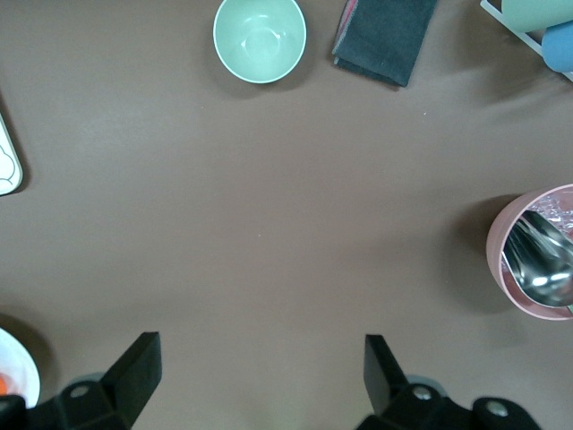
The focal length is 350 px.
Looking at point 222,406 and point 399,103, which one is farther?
point 222,406

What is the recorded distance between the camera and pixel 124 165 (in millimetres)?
532

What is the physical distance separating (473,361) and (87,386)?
66.6 cm

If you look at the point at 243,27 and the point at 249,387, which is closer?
the point at 243,27

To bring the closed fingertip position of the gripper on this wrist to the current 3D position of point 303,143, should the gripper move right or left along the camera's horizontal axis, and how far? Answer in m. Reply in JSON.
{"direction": "right", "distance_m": 0.033}

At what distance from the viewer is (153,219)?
54.9cm

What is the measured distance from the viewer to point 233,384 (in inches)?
24.09

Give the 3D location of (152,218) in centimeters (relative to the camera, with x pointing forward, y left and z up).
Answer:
(54.9, 21.6, -0.3)

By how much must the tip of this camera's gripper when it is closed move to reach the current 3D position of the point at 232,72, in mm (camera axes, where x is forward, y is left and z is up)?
(302, 65, 254)

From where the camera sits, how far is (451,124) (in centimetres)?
52.5

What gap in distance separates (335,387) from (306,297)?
181 mm

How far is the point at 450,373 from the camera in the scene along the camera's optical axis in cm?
61.2

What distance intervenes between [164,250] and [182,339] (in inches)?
6.37

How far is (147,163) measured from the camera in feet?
1.744

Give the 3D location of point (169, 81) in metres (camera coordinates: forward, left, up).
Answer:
(0.508, 0.176, 0.200)

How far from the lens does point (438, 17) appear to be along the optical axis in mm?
495

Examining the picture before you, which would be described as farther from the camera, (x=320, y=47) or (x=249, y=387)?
(x=249, y=387)

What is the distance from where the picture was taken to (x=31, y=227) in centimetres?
55.0

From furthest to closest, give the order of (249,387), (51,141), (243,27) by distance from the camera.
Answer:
(249,387) > (51,141) > (243,27)

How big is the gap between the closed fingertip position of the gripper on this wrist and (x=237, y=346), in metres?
0.469

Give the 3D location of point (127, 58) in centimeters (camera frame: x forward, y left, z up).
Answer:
(50.1, 23.5, 23.0)

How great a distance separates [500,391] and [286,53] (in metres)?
0.683

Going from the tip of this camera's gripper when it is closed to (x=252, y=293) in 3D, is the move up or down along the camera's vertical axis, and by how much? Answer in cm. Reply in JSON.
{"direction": "down", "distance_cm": 6.8}

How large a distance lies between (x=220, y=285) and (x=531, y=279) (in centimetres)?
48.0

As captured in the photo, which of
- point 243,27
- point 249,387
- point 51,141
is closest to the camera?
point 243,27

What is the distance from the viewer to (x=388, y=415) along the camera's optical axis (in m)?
0.095

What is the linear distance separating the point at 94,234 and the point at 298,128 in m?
0.366
